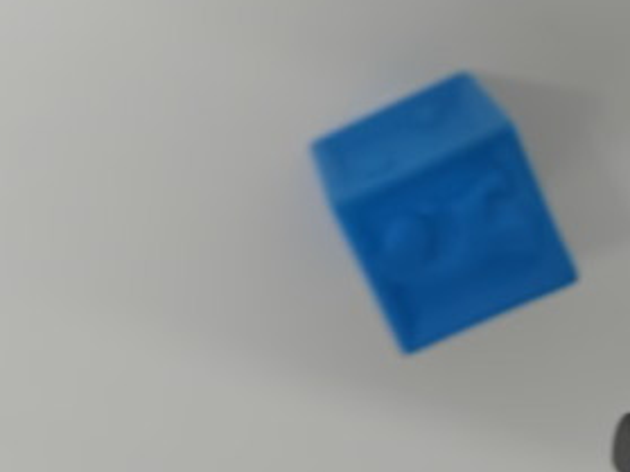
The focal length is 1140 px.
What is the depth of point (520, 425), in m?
0.392
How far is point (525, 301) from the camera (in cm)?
32.3
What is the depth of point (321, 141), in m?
0.358
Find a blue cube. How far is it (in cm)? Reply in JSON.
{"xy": [430, 184], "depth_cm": 31.5}
